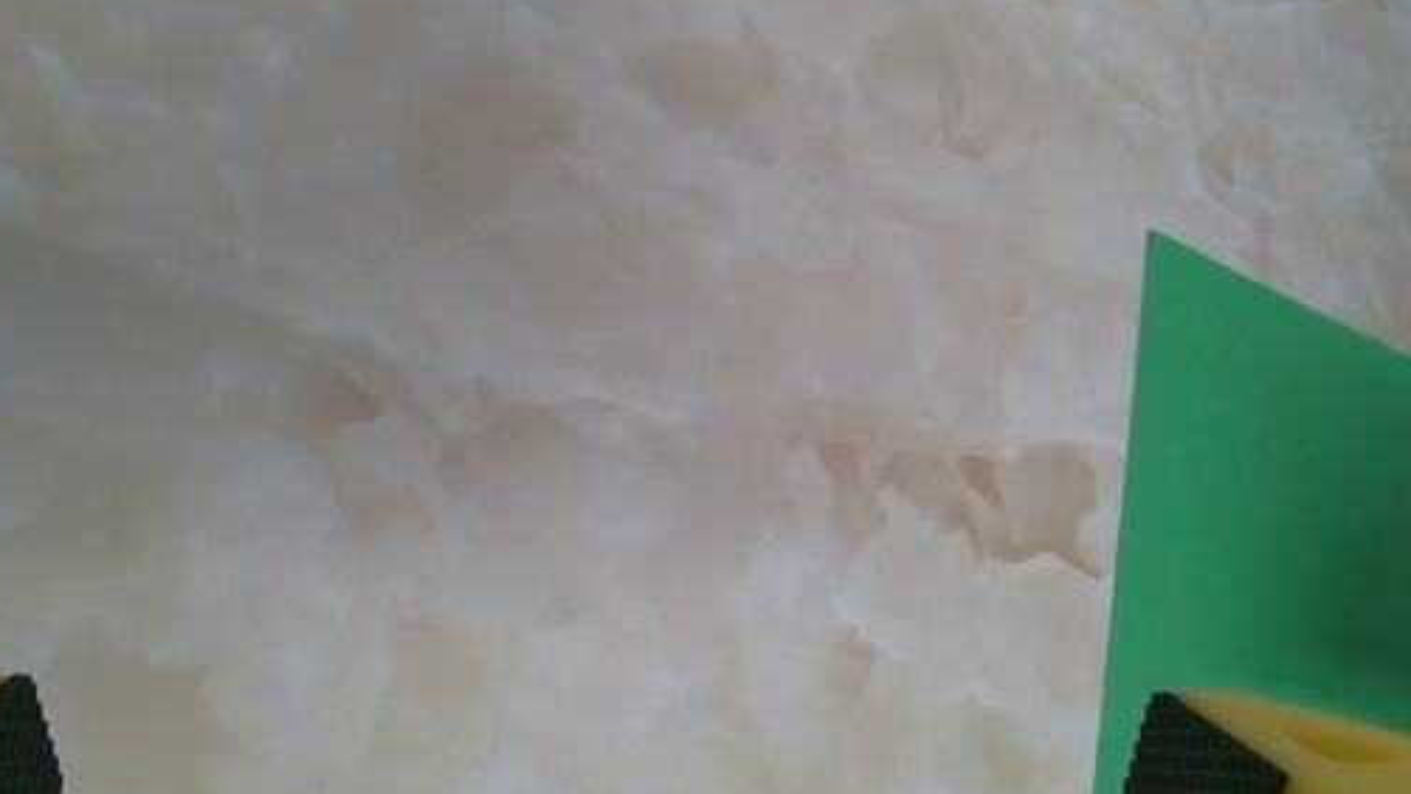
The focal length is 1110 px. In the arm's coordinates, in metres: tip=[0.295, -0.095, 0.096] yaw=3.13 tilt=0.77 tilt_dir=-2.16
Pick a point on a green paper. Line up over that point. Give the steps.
Green paper: at (1311, 522)
Going straight down, the gripper lands at: (328, 644)
Error right in the picture ≈ 0.245 m
Error up in the picture ≈ 0.019 m
Picture right, in the arm's axes = (cos(yaw), sin(yaw)) = (cos(3.13), sin(3.13)) = (-1.000, 0.012)
Picture up, in the arm's axes = (-sin(yaw), cos(yaw)) = (-0.012, -1.000)
Move = error right × picture right + error up × picture up = 0.245 × (-1.000, 0.012) + 0.019 × (-0.012, -1.000) = (-0.245, -0.016) m
Goal = tip + move = (0.295, -0.095) + (-0.245, -0.016) = (0.050, -0.111) m
Distance to move = √((-0.245)² + (-0.016)²) = 0.246 m
Lined up before moving (within 0.02 m)? 0.246 ≥ 0.02, so no
